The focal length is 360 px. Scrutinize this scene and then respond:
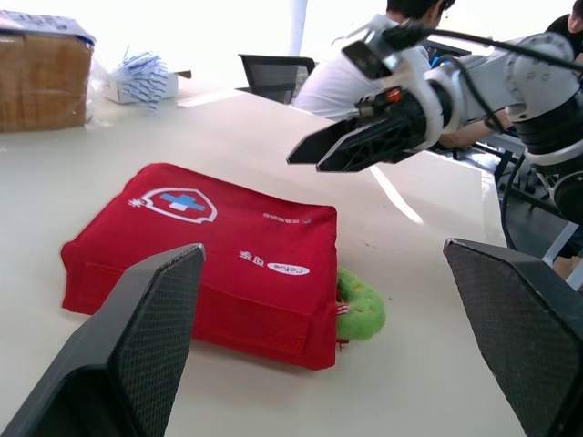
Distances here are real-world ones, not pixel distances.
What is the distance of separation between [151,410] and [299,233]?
228 mm

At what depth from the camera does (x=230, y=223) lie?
0.920 feet

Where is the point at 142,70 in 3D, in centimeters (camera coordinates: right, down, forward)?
(-25.7, -25.5, 60.1)

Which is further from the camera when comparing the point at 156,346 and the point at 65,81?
the point at 65,81

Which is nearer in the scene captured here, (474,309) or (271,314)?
(474,309)

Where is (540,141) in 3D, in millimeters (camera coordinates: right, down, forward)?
(228, -74, 331)

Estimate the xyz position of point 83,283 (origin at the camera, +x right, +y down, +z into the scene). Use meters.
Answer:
(-0.127, 0.038, 0.214)

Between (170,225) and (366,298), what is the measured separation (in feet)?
0.48

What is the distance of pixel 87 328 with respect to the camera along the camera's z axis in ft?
0.20

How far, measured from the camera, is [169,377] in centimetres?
7.5

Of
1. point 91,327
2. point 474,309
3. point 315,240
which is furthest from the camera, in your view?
point 315,240

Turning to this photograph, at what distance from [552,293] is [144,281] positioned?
0.256ft

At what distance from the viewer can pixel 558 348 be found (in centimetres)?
6.1

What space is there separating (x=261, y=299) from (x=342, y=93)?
897 mm

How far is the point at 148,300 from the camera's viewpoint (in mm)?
67

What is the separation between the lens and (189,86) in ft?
2.52

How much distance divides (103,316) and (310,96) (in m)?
1.04

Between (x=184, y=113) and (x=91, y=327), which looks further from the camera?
(x=184, y=113)

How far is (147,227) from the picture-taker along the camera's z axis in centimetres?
24.8

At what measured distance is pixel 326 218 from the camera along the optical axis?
30.8 cm

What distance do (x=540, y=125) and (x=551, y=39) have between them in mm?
70

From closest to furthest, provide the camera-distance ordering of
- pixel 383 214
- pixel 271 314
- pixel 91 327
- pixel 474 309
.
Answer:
pixel 91 327
pixel 474 309
pixel 271 314
pixel 383 214

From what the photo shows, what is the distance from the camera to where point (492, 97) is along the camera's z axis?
31.5 centimetres
